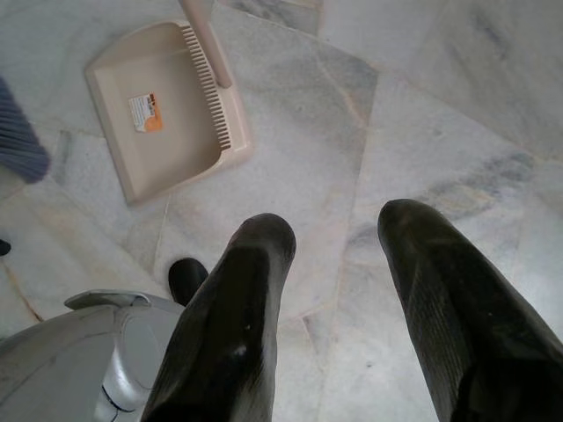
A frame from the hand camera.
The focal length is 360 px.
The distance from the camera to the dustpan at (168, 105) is 0.614 m.
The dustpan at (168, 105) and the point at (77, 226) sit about 0.267 m from each other.
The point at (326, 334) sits 0.641 m from the camera.
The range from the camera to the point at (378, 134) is 0.663 m.
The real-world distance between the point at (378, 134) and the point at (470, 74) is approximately 0.221 m.
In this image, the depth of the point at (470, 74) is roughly 0.682 m.
